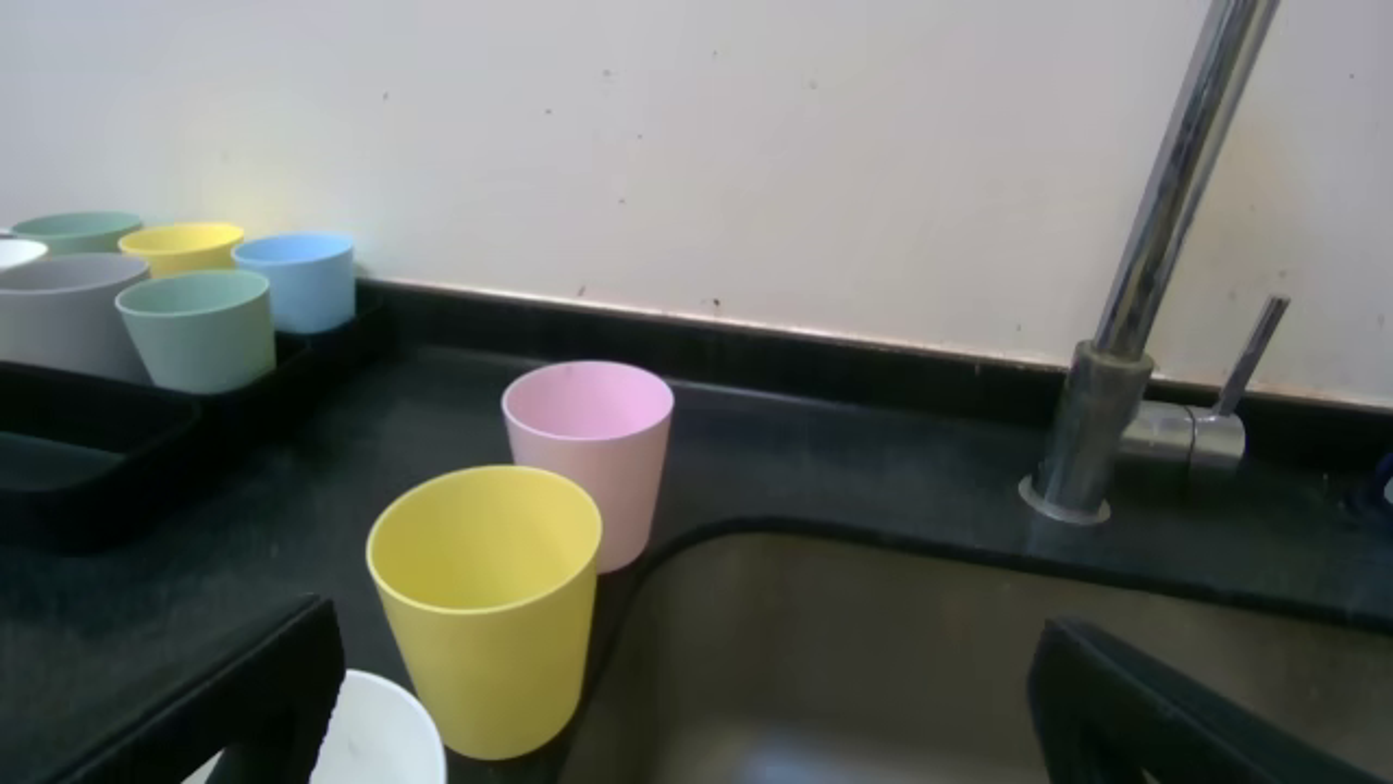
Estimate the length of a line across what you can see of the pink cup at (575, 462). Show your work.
Actual span ≈ 6.7 cm
Endpoints: (512, 451), (660, 477)
Span in pixels = sqrt((660 - 512)^2 + (477 - 451)^2) = 150 px
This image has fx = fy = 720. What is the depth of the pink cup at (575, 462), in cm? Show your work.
Depth = focal length * actual span / span in pixels = 720 * 6.7 / 150 = 32.2 cm
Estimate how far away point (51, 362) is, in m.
0.408
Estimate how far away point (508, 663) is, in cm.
22.1
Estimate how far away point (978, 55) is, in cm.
39.7
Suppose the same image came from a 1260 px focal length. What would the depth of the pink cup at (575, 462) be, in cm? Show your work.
Depth = focal length * actual span / span in pixels = 1260 * 6.7 / 150 = 56.3 cm
